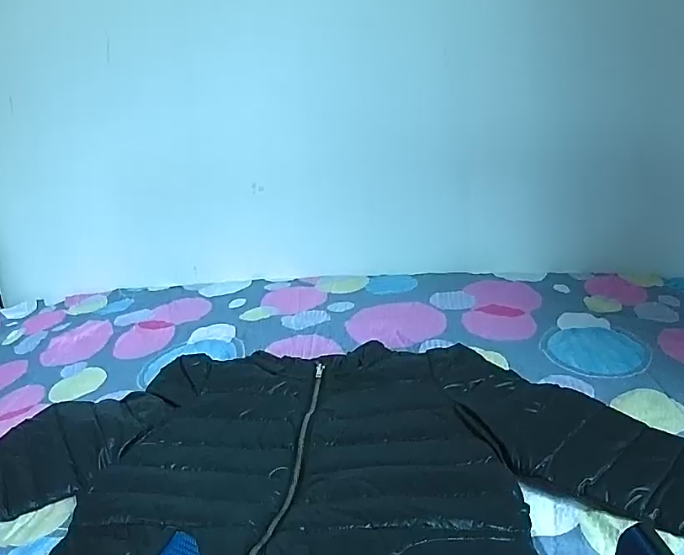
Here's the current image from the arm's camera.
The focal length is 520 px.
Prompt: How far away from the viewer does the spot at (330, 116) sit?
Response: It's about 37.4 inches away.

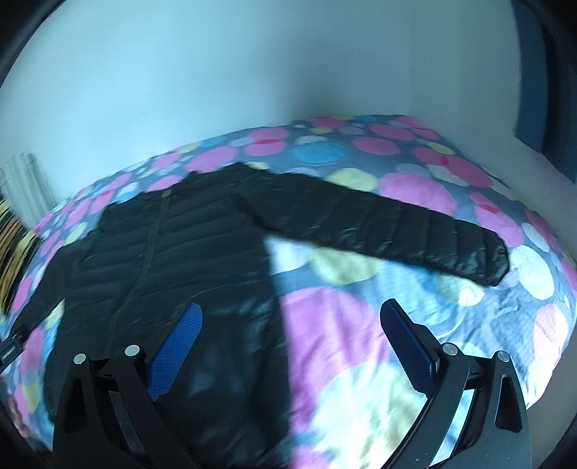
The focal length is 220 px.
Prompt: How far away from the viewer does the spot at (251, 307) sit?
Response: It's about 8.5 inches away.

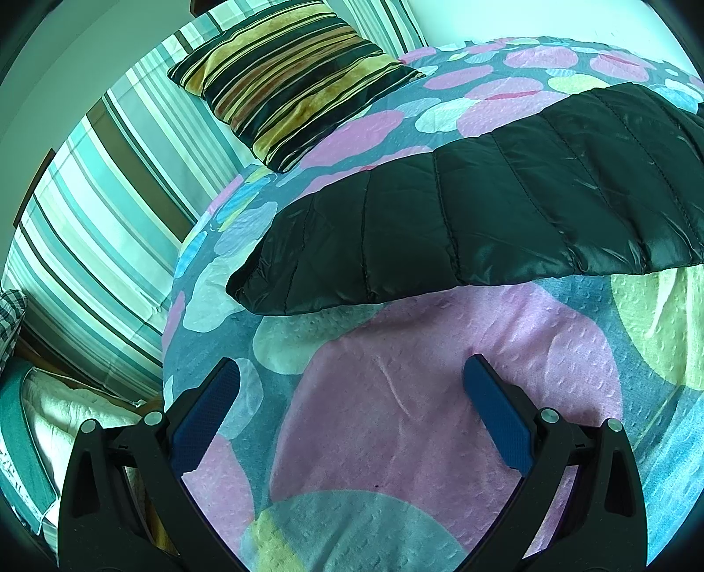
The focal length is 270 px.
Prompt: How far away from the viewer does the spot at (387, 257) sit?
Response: It's about 5.0 inches away.

